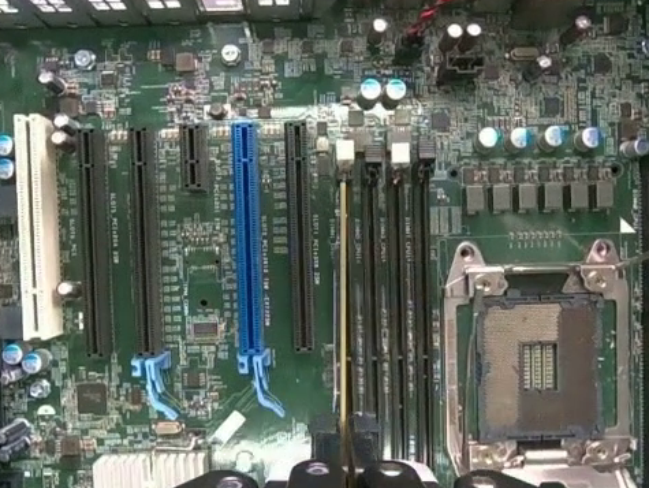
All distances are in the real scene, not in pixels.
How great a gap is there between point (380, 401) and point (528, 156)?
0.116m

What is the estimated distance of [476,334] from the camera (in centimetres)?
21.8

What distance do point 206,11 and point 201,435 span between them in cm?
16.8

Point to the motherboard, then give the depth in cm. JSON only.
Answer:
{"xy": [208, 313], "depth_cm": 21.7}

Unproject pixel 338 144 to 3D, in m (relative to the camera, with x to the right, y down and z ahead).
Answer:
(0.005, -0.037, 0.201)

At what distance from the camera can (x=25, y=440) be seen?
8.41 inches

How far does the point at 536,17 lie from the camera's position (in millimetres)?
211

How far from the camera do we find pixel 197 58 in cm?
21.8

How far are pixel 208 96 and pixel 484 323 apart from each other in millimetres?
144

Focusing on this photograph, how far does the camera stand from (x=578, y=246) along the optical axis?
220 millimetres

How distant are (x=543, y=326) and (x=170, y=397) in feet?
0.508

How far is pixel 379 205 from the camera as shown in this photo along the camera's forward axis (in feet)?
0.709

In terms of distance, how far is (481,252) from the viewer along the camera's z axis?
220 mm

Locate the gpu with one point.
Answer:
(344, 327)

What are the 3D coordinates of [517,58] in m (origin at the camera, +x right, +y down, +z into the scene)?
(0.078, -0.075, 0.220)

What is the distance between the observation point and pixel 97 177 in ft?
0.703
